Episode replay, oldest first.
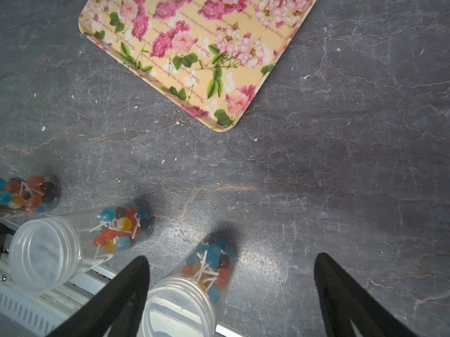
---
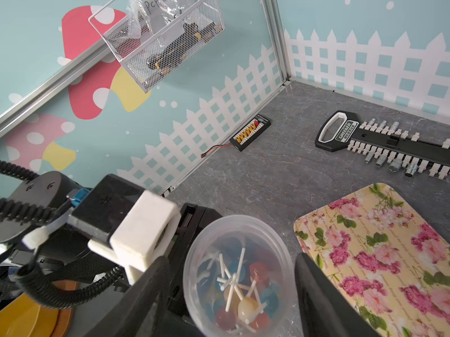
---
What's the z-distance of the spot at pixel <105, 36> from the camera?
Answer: around 17.6 inches
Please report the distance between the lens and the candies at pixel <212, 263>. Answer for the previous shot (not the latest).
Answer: around 7.4 inches
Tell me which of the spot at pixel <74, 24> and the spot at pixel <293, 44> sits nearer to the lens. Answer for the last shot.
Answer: the spot at pixel <74, 24>
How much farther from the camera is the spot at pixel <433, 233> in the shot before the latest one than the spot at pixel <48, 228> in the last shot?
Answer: 3.3 inches
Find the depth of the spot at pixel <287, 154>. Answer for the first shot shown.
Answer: around 9.1 inches
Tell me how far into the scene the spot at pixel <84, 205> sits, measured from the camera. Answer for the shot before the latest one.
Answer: around 11.6 inches
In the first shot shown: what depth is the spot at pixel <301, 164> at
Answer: around 9.0 inches
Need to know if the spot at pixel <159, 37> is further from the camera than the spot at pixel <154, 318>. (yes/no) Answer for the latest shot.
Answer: yes
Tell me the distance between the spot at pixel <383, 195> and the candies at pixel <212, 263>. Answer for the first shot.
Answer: around 7.9 inches
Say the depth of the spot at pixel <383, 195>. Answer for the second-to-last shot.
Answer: around 8.2 inches
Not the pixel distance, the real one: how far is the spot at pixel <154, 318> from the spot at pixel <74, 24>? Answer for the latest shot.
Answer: around 23.9 inches
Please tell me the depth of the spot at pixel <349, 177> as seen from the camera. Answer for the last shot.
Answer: around 17.6 inches
